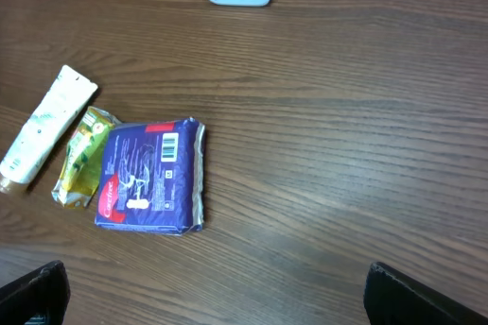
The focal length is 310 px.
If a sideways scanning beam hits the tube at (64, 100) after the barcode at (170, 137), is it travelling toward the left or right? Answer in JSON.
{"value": "left"}
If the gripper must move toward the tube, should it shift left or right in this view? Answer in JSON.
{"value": "left"}
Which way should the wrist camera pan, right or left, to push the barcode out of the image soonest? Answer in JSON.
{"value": "right"}
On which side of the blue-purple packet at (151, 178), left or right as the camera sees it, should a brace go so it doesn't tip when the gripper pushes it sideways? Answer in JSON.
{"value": "left"}
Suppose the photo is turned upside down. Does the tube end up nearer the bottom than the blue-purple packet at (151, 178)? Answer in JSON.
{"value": "yes"}
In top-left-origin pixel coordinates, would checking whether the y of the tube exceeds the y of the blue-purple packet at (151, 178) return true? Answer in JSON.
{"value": "no"}
